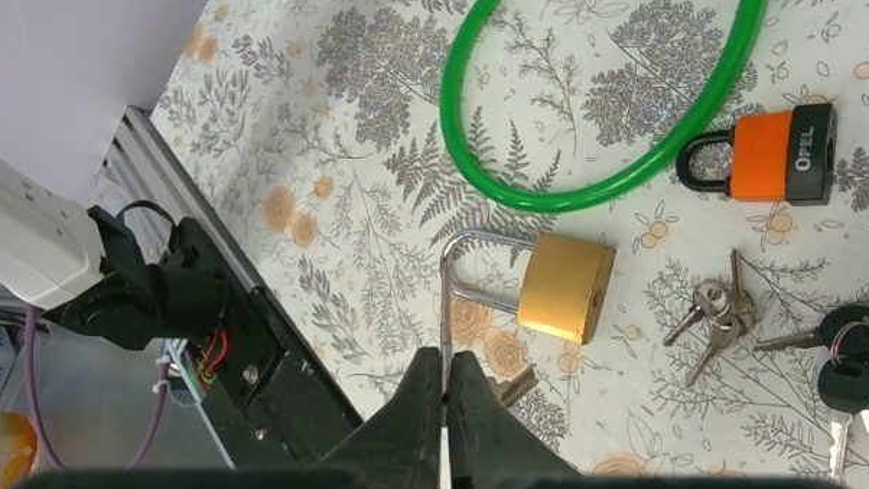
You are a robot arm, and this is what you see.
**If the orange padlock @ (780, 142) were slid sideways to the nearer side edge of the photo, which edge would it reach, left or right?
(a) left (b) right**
(b)

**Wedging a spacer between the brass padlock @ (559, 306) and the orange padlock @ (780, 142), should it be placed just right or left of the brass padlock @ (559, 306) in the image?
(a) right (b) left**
(a)

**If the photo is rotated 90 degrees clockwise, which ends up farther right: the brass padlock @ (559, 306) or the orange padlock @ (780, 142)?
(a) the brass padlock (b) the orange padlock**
(b)

